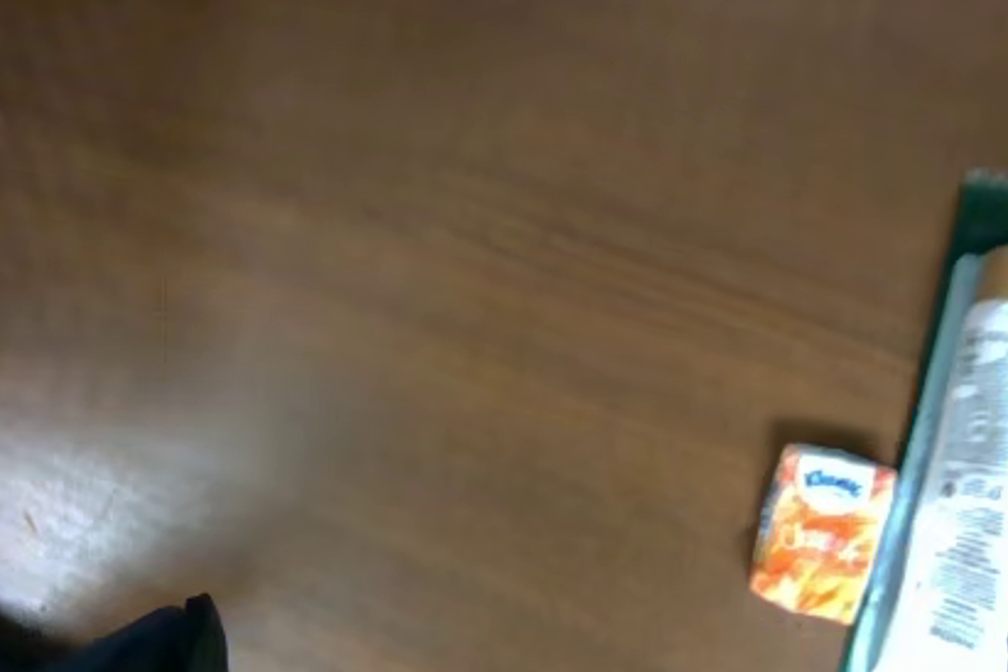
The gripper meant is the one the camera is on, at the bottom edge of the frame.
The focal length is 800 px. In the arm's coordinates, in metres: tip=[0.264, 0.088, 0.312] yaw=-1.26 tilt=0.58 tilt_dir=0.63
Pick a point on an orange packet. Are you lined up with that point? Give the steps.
Orange packet: at (830, 499)
Where the gripper would land: (727, 514)
Offset right in the picture ≈ 0.049 m
Offset up in the picture ≈ 0.009 m
Picture right, in the arm's axes = (cos(yaw), sin(yaw)) = (cos(-1.26), sin(-1.26)) = (0.306, -0.952)
Picture up, in the arm's axes = (-sin(yaw), cos(yaw)) = (0.952, 0.306)
Move = offset right × picture right + offset up × picture up = 0.049 × (0.306, -0.952) + 0.009 × (0.952, 0.306) = (0.024, -0.044) m
Target = tip + move = (0.264, 0.088) + (0.024, -0.044) = (0.288, 0.044) m
Distance to move = √(0.024² + (-0.044)²) = 0.050 m
Lined up (within 0.02 m)? 0.050 ≥ 0.02, so no
